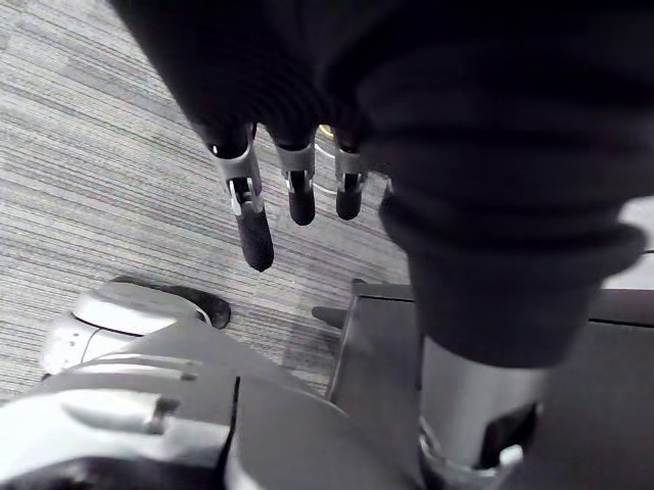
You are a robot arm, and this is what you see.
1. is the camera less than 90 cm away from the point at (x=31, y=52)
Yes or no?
Yes
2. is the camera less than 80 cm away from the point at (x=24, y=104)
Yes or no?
Yes
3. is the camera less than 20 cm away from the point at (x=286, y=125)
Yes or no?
Yes
